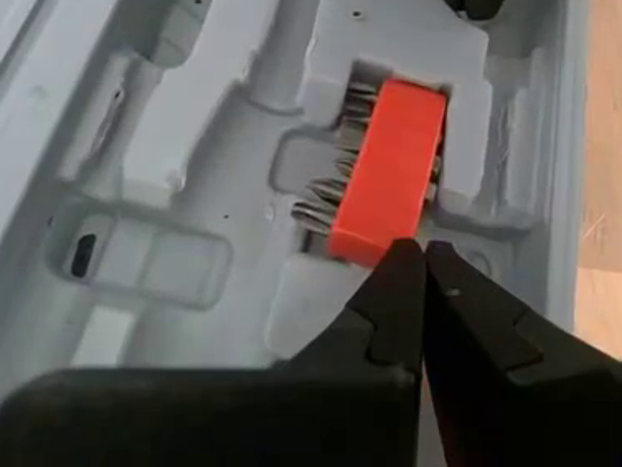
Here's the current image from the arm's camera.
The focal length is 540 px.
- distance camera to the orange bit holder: 111 mm
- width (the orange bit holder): 16 mm
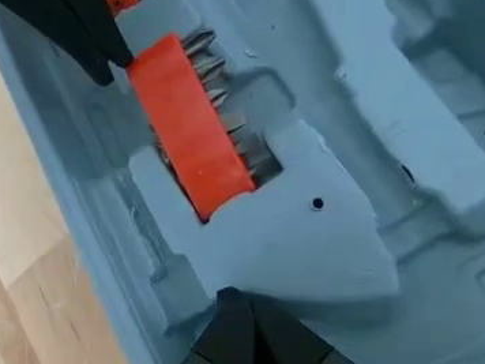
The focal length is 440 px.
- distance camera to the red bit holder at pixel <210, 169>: 112 mm
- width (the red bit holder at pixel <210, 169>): 16 mm
